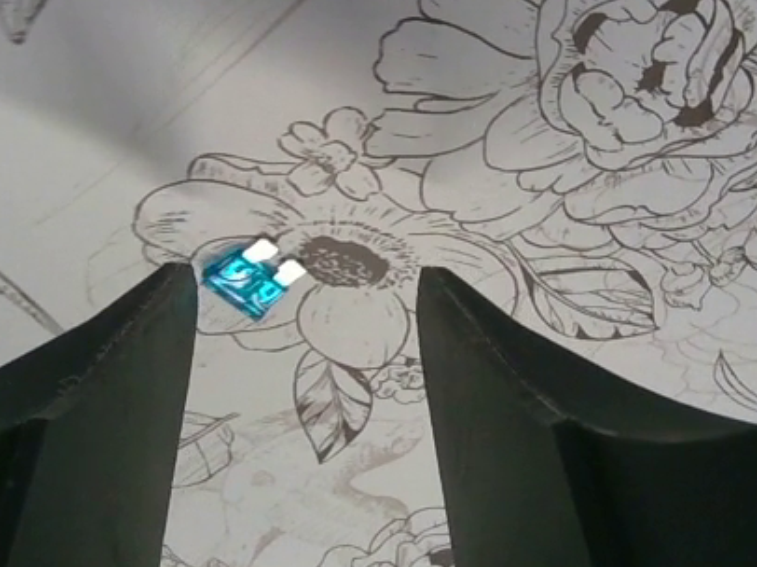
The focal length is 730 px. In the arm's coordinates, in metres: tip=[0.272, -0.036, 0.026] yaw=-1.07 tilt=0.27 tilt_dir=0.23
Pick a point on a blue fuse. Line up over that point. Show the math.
Blue fuse: at (243, 276)
Where the gripper would land: (277, 212)
Error right in the image ≈ -0.009 m
Error up in the image ≈ -0.018 m
Image right, in the arm's axes = (cos(yaw), sin(yaw)) = (cos(-1.07), sin(-1.07)) = (0.480, -0.877)
Image up, in the arm's axes = (-sin(yaw), cos(yaw)) = (0.877, 0.480)
Move = error right × image right + error up × image up = -0.009 × (0.480, -0.877) + (-0.018) × (0.877, 0.480) = (-0.020, -0.001) m
Goal = tip + move = (0.272, -0.036) + (-0.020, -0.001) = (0.252, -0.037) m
Length of the move = √((-0.020)² + (-0.001)²) = 0.02002 m
Already lined up (within 0.02 m)? 0.02002 ≥ 0.02, so no
